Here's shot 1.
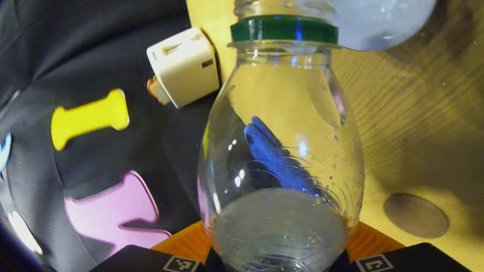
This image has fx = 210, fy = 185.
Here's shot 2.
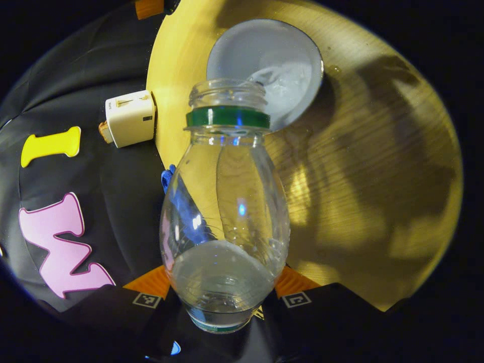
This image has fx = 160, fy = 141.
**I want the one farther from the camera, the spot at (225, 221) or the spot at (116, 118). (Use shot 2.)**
spot at (116, 118)

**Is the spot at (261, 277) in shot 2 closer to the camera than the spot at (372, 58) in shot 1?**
Yes.

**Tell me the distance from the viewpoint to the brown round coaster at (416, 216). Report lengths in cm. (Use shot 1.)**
14

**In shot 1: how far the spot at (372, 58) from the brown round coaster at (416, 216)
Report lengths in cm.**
18

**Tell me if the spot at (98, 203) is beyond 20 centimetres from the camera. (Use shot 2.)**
Yes.

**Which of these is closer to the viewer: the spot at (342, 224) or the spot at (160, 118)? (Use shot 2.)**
spot at (342, 224)

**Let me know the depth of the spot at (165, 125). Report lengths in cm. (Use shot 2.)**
37

